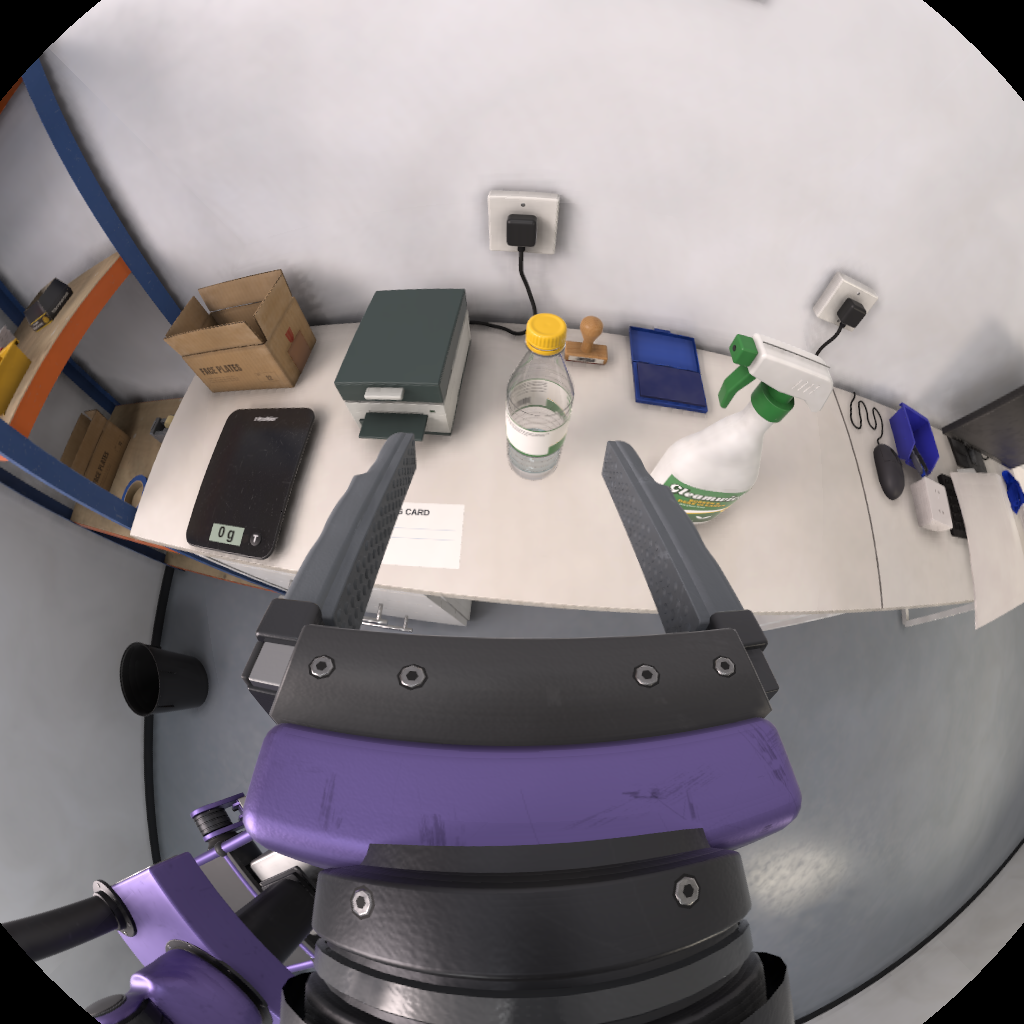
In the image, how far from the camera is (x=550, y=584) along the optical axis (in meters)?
0.42

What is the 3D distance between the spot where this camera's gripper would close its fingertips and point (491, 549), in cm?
28.1

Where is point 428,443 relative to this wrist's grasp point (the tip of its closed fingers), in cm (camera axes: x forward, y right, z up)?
(32.1, -10.5, 6.1)

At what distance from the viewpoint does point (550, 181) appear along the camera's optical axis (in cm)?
34.9

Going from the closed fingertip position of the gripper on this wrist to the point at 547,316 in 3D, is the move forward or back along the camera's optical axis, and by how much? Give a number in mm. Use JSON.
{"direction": "forward", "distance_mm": 115}

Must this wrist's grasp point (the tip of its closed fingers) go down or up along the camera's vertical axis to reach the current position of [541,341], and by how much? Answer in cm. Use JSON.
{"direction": "up", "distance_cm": 10.2}

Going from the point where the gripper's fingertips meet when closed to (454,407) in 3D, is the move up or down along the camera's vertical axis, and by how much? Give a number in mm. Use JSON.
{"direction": "up", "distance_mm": 107}

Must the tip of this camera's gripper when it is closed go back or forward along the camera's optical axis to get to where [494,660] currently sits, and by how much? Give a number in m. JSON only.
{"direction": "back", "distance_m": 0.107}

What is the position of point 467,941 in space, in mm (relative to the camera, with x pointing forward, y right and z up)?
(19, -4, -37)

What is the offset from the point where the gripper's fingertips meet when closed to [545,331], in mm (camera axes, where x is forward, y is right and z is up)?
(108, 26, 110)

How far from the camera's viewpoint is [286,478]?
450 mm

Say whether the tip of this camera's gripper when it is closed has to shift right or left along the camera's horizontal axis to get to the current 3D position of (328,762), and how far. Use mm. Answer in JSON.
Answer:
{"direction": "left", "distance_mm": 24}

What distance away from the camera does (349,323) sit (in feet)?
1.89

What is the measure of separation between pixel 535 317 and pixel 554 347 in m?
0.03

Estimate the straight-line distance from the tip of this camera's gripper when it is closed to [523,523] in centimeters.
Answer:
28.6

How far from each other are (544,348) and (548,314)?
30 mm

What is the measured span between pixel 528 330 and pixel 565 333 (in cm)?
2.8

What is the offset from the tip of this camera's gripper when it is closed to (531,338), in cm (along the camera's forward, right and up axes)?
(11.4, 1.5, 10.7)

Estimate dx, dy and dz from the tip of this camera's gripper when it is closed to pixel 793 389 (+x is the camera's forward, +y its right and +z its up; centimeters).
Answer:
(6.0, 20.4, 6.3)

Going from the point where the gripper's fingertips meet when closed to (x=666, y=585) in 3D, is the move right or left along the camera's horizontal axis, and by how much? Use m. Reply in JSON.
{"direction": "right", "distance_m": 0.042}
